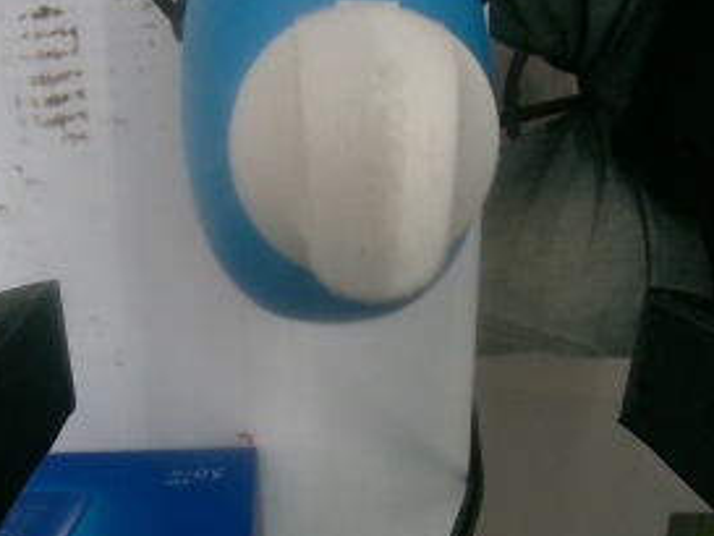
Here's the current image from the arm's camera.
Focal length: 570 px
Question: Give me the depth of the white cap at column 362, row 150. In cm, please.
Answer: From the viewpoint of this photo, the white cap at column 362, row 150 is 6.5 centimeters away.

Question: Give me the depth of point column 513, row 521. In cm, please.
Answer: From the viewpoint of this photo, point column 513, row 521 is 123.3 centimeters away.

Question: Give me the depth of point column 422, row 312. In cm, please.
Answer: From the viewpoint of this photo, point column 422, row 312 is 35.5 centimeters away.

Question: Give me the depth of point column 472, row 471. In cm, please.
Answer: From the viewpoint of this photo, point column 472, row 471 is 39.5 centimeters away.

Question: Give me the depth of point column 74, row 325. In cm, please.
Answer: From the viewpoint of this photo, point column 74, row 325 is 32.7 centimeters away.

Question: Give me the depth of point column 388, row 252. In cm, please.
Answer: From the viewpoint of this photo, point column 388, row 252 is 6.9 centimeters away.

